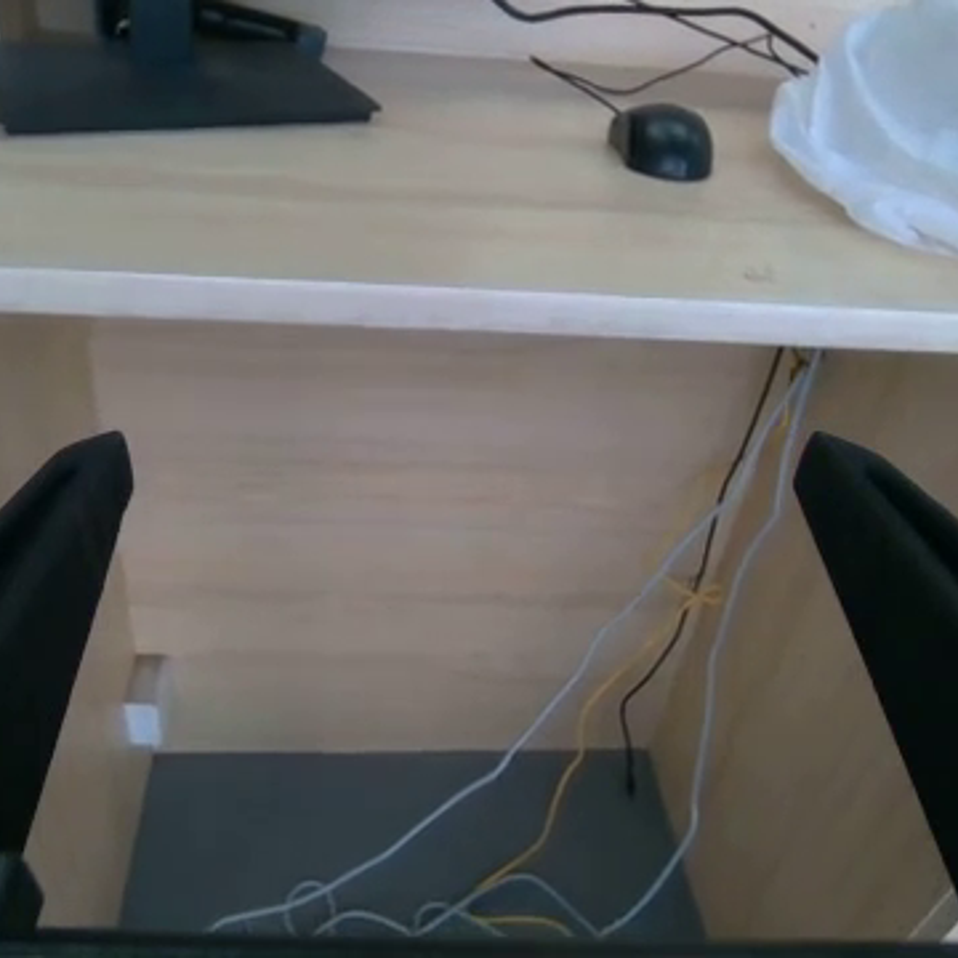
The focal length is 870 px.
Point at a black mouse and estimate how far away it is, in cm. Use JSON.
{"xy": [658, 131], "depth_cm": 49.7}
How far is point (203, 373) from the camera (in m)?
0.882
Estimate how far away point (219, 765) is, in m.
1.244
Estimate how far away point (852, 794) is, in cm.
84.1
